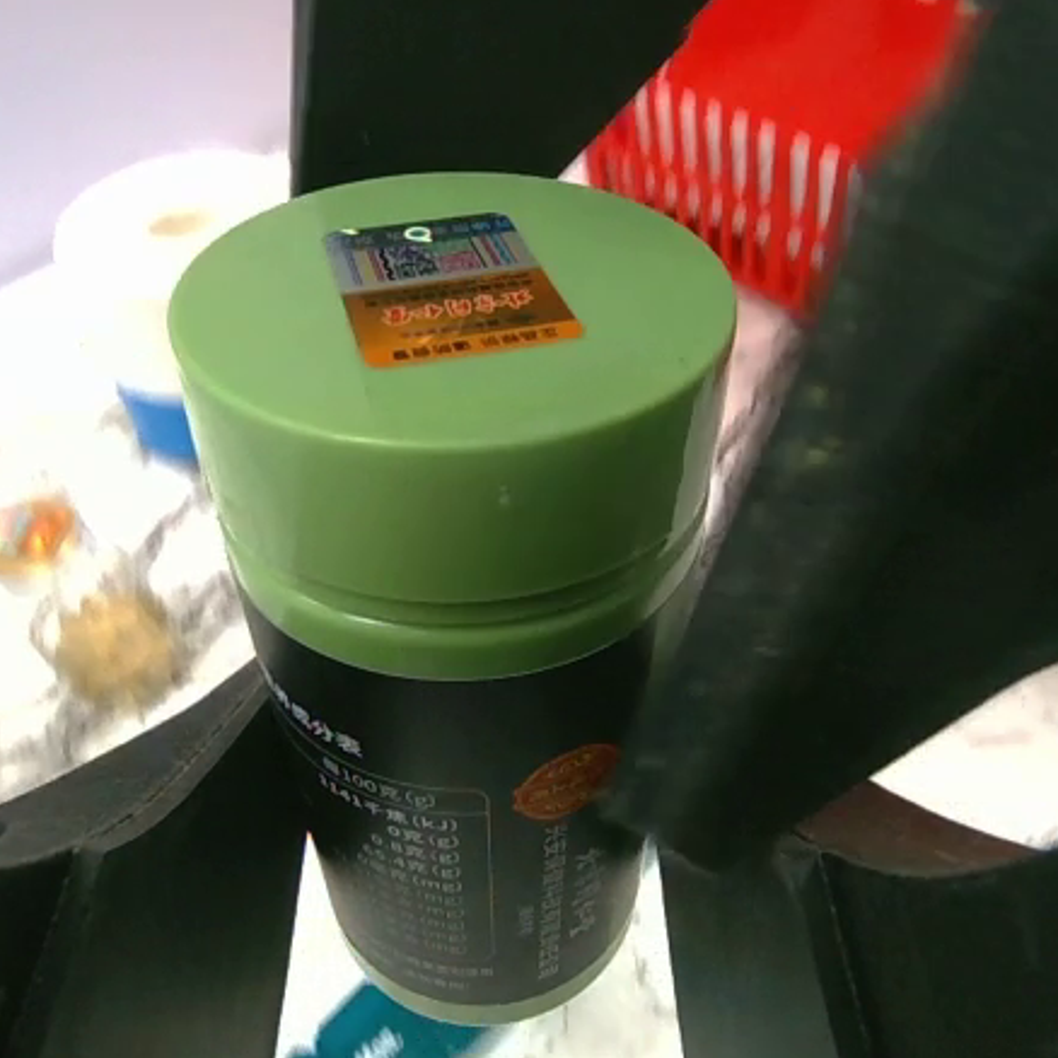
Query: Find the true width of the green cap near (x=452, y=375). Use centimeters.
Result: approx. 4.1 centimeters
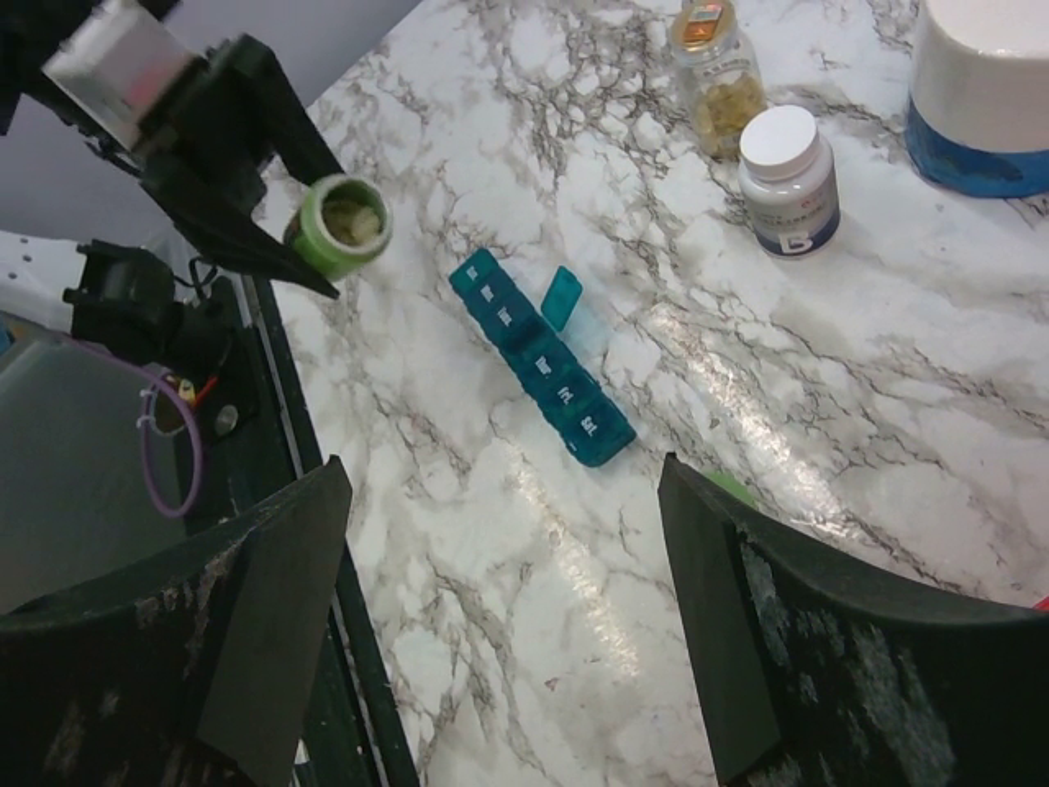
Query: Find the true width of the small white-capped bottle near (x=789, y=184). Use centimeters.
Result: approx. 4.8 centimeters
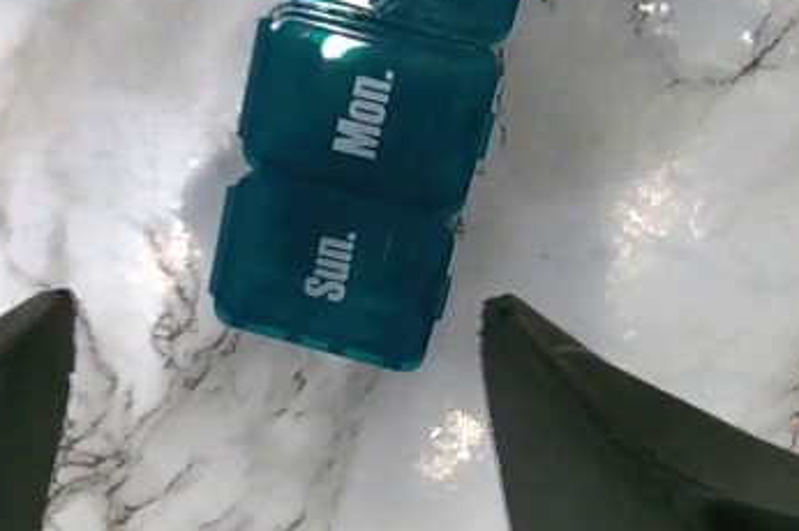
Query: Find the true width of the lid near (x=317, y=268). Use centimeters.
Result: approx. 2.8 centimeters
